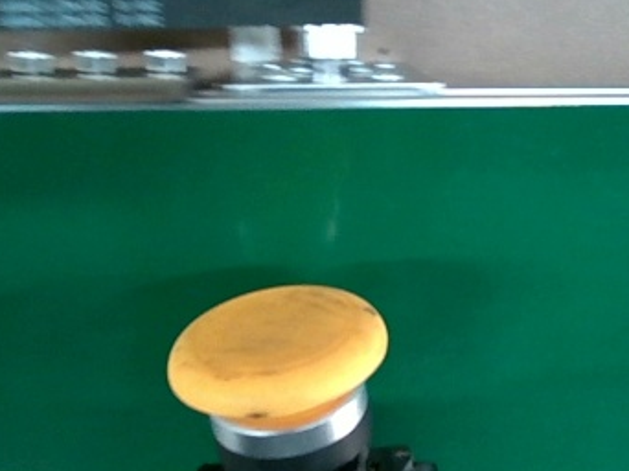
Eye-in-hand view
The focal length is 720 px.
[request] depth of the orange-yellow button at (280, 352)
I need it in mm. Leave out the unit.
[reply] 132
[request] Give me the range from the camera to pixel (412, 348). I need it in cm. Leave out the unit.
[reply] 17.4
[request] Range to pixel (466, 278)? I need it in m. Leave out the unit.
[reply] 0.169
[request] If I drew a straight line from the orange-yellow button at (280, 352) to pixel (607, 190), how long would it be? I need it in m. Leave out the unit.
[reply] 0.087
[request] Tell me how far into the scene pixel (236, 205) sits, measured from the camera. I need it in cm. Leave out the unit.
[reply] 16.2
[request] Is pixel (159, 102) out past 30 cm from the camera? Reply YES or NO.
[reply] NO
